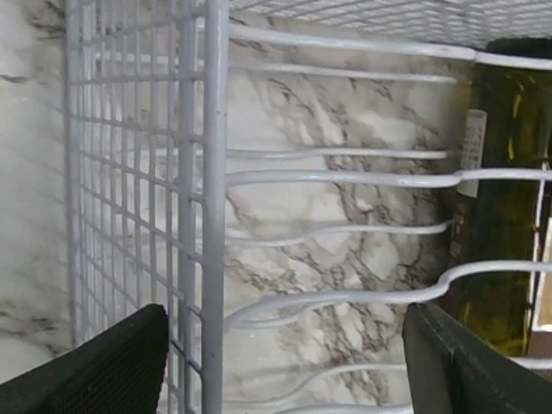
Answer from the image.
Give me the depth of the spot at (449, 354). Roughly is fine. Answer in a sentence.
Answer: That's 103 mm.
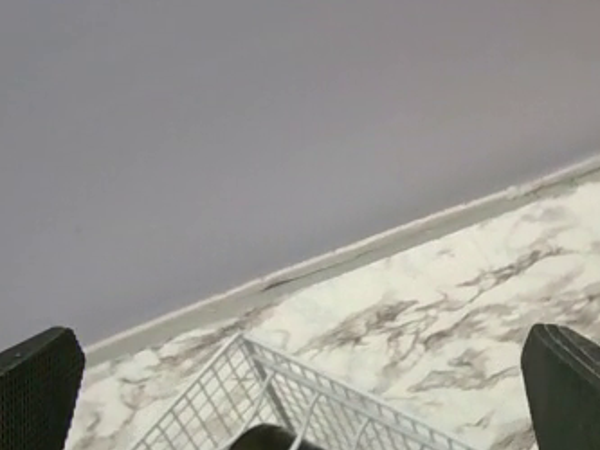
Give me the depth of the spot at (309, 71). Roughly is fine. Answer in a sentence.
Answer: That's 685 mm.
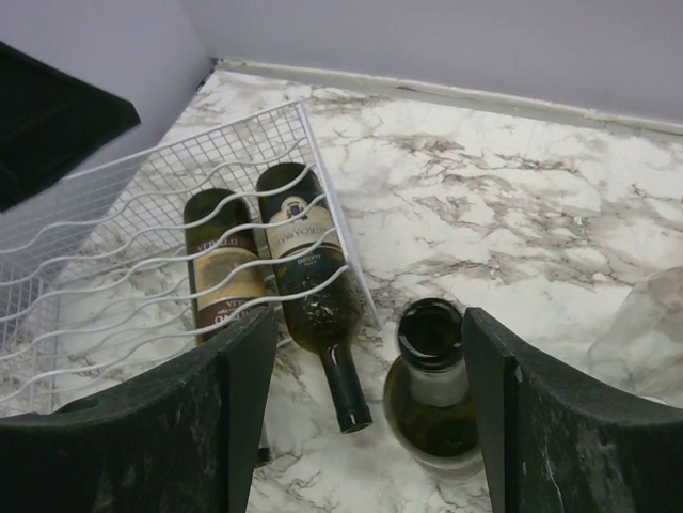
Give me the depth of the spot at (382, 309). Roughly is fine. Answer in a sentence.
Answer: That's 500 mm.
